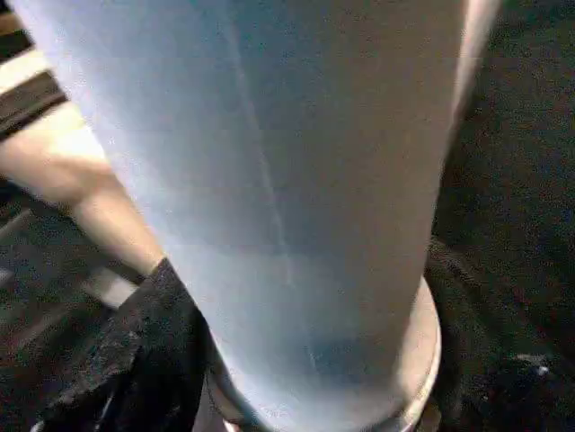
Tell me if the spot at (140, 17) is beyond 1.9 cm from the camera. Yes or no?
yes
